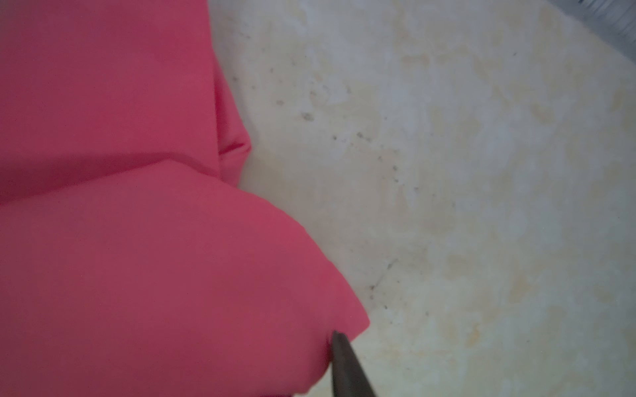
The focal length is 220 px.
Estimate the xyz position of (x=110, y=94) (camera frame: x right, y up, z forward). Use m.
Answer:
(-0.075, 0.040, 0.082)

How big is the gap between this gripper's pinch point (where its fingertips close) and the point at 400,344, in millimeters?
61

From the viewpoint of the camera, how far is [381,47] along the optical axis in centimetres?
11.3

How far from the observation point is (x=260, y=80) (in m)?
0.097

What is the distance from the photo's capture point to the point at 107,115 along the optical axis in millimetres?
82

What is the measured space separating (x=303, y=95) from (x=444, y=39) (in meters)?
0.090

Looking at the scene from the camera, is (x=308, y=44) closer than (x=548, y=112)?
Yes

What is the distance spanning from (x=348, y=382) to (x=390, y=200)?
0.081 meters

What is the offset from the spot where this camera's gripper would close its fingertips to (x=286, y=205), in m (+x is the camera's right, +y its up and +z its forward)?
(-0.013, 0.052, 0.007)

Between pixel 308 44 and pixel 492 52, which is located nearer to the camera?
pixel 308 44

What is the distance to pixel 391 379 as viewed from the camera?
0.409 feet

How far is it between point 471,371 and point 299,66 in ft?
0.647

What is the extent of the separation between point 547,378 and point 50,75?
32.6cm

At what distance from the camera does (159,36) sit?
8.5cm

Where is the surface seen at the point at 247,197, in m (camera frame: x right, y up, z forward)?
(-0.027, 0.004, 0.091)

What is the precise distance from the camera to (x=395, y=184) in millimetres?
120

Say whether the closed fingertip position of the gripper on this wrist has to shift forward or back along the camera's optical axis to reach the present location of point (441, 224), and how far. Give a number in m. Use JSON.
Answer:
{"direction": "forward", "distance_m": 0.035}

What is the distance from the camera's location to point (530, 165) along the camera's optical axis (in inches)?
5.89

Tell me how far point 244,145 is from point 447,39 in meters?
0.126

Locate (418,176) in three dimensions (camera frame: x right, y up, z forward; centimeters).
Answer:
(5.8, 1.6, 12.4)

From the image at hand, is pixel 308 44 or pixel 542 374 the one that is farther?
pixel 542 374

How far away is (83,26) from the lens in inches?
3.09

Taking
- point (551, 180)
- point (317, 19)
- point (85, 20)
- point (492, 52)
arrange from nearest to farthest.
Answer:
point (85, 20) → point (317, 19) → point (492, 52) → point (551, 180)

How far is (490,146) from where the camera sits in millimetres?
138

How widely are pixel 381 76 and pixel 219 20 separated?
7.8 cm

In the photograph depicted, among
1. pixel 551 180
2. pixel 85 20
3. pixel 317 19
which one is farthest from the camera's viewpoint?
pixel 551 180

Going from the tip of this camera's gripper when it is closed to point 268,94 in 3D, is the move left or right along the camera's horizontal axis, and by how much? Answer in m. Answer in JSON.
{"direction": "left", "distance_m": 0.021}
